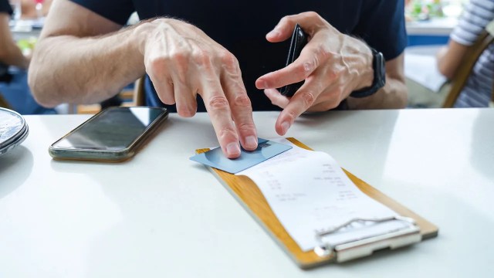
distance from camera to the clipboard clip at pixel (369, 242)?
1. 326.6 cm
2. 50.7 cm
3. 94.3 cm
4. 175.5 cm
2
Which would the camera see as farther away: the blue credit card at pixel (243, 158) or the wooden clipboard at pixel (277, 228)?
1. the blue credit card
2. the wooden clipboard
1
